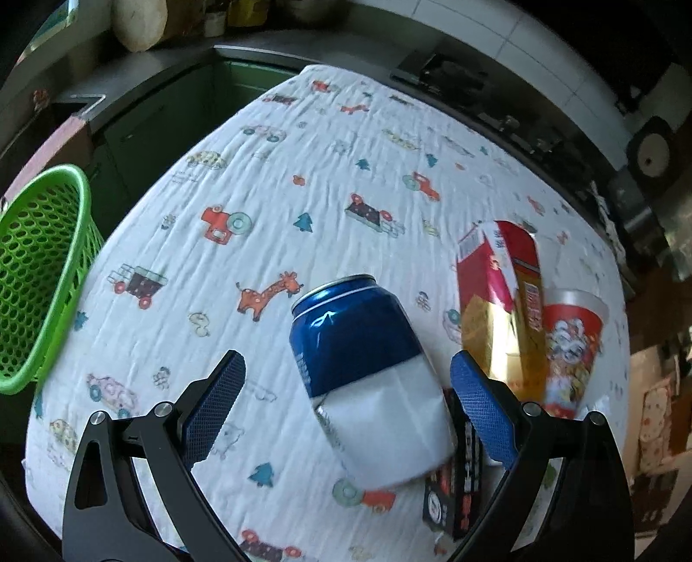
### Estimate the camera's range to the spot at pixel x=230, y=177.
The spot at pixel x=230, y=177 sits about 22 cm away.

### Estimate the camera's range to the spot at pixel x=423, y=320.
The spot at pixel x=423, y=320 sits about 20 cm away.

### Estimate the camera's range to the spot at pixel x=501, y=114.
The spot at pixel x=501, y=114 sits about 52 cm away.

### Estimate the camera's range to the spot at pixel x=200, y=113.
The spot at pixel x=200, y=113 sits about 52 cm away.

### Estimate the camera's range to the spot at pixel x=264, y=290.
The spot at pixel x=264, y=290 sits about 18 cm away.

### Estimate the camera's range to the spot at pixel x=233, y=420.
The spot at pixel x=233, y=420 sits about 14 cm away.

